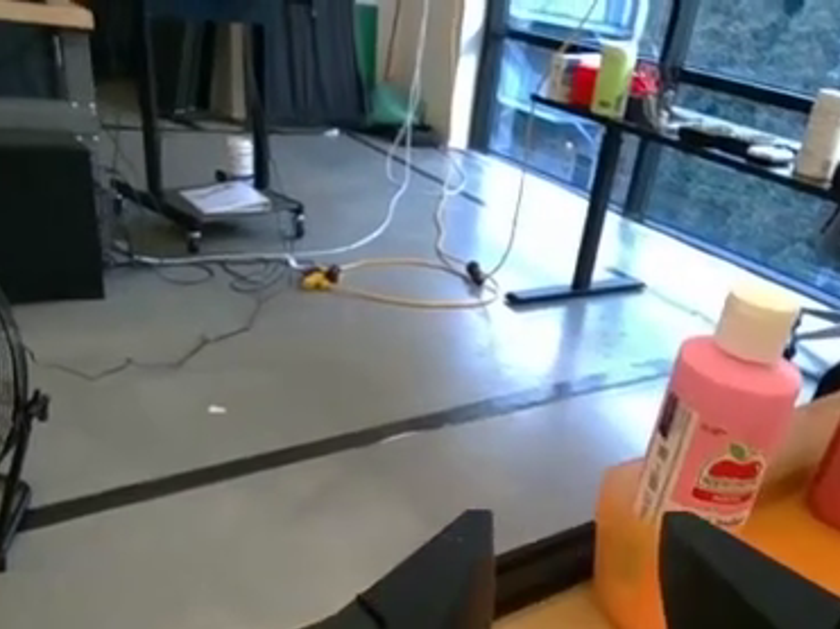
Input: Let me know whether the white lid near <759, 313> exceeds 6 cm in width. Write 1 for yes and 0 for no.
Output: 0
